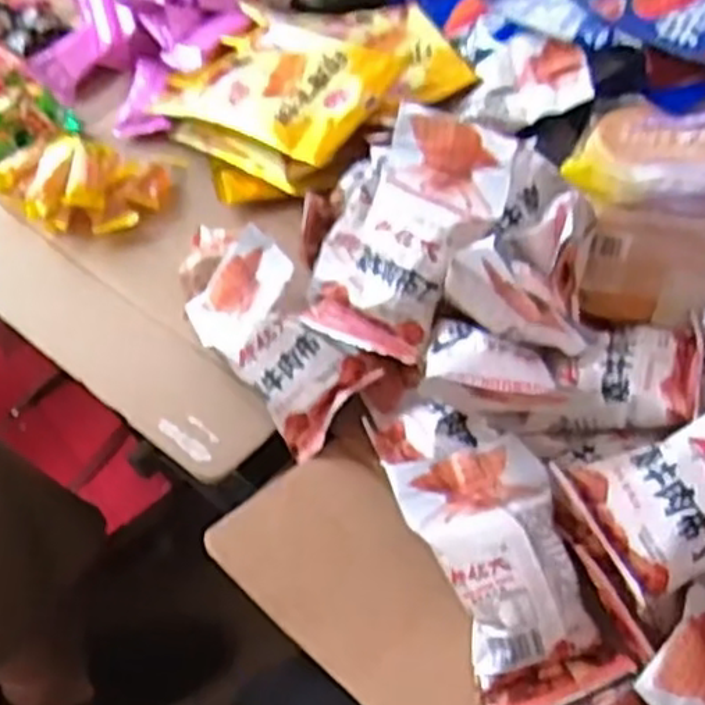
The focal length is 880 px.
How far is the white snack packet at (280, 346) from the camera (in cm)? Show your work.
Edge pixels: (193, 244), (340, 410)
True size ≈ 13.9 cm
Size in pixels = sqrt((340 - 193)^2 + (410 - 244)^2) = 222 px
Depth = focal length * true size / size in pixels = 880 * 13.9 / 222 = 55.1 cm
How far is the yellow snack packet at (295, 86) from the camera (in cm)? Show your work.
Edge pixels: (156, 112), (402, 60)
True size ≈ 18.3 cm
Size in pixels = sqrt((402 - 156)^2 + (112 - 60)^2) = 251 px
Depth = focal length * true size / size in pixels = 880 * 18.3 / 251 = 64.2 cm
